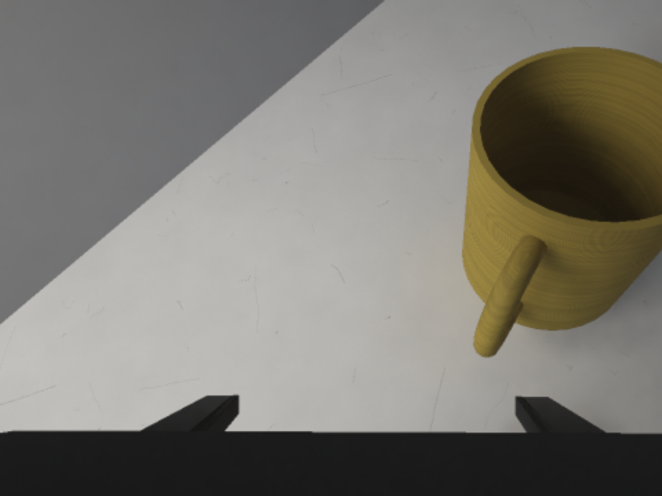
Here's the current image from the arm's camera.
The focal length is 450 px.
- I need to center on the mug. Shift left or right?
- That's right.
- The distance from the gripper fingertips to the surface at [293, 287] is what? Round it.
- It's 0.14 m.
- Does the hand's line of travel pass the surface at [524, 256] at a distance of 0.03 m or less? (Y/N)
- N
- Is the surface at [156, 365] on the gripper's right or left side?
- Hmm, left.
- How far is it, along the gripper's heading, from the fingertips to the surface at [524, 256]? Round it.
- About 0.03 m.
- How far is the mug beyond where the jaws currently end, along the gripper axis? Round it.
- 0.12 m or so.
